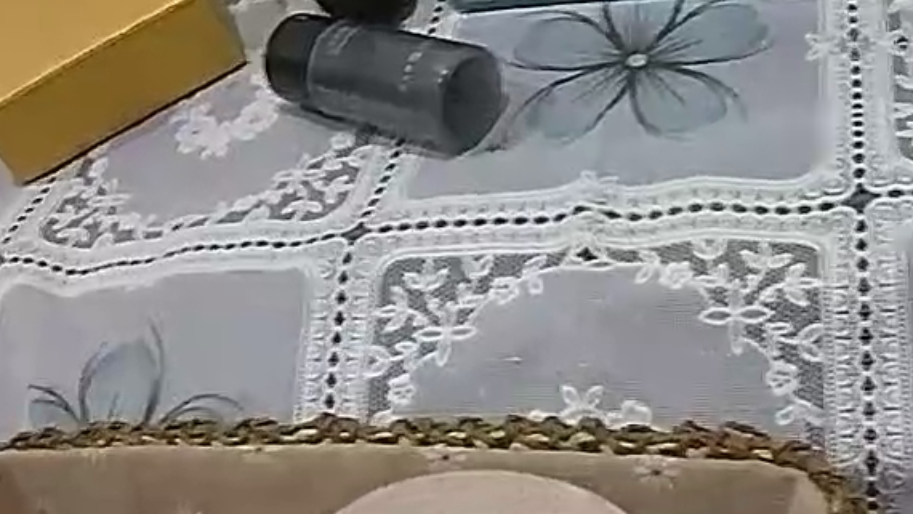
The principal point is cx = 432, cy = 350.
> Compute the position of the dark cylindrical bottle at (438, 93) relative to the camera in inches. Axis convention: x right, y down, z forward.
(-0.4, -2.1, 11.7)
